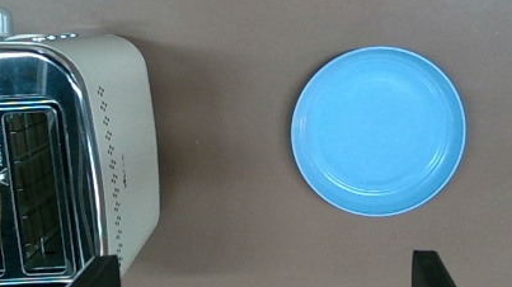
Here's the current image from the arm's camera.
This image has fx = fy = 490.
Would a person carrying the blue plate seen at (377, 122) over to the toaster have to move it toward the right or the left side of the photo?
A) left
B) right
Answer: A
For the toaster to reach the blue plate seen at (377, 122), which depth direction relative to the camera is needed: farther or closer?
A) closer
B) farther
Answer: B
